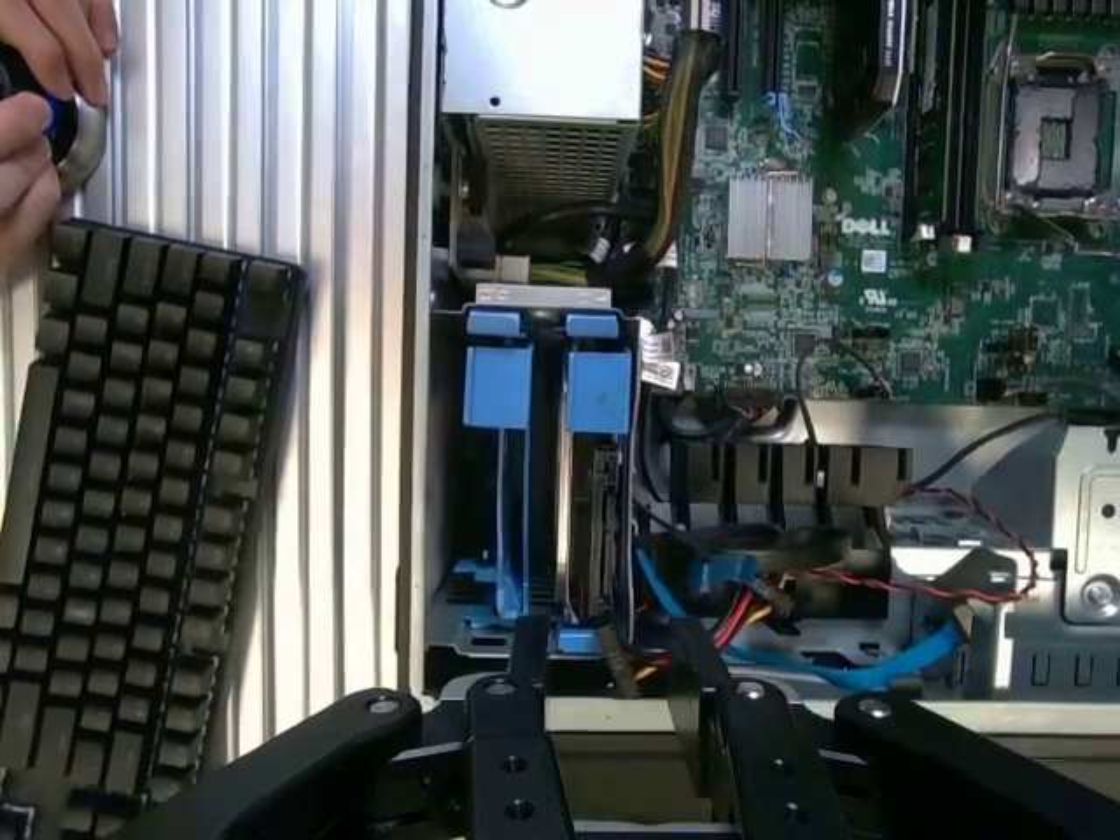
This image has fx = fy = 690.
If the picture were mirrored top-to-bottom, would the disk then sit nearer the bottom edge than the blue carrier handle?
No.

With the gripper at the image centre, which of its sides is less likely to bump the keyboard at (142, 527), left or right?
Right.

